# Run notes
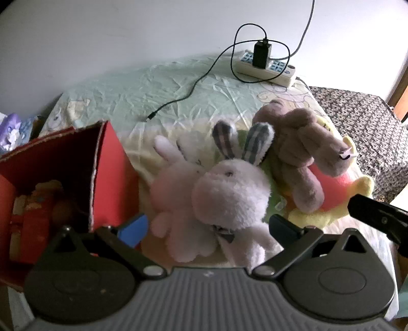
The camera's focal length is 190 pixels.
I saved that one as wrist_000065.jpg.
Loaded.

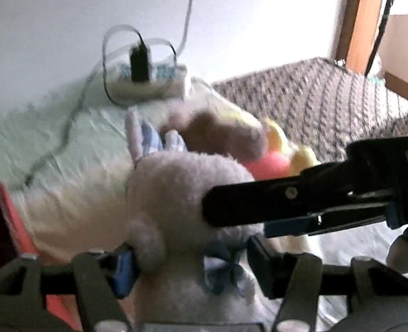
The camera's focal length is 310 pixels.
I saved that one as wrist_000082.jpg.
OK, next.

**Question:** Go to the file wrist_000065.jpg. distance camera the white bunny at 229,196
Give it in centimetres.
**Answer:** ~16.1 cm

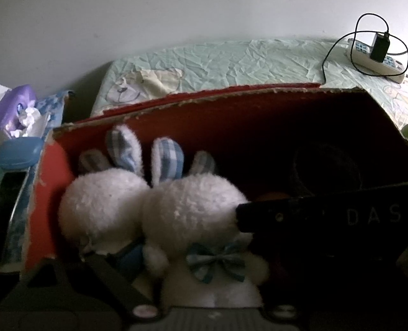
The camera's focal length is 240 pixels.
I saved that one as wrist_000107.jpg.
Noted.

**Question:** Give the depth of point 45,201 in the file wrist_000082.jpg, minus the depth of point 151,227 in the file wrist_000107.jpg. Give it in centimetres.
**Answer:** 26.9 cm

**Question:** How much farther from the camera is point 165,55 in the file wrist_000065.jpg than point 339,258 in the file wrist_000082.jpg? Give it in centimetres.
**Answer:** 13.6 cm

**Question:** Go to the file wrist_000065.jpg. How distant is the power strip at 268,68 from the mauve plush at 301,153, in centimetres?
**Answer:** ~33.5 cm

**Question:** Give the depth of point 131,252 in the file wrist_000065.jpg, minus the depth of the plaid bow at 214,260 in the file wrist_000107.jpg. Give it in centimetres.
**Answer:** -4.4 cm

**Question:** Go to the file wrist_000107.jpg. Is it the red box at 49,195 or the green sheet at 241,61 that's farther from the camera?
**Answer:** the green sheet

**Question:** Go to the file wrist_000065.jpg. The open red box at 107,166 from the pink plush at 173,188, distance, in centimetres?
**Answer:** ~7.9 cm

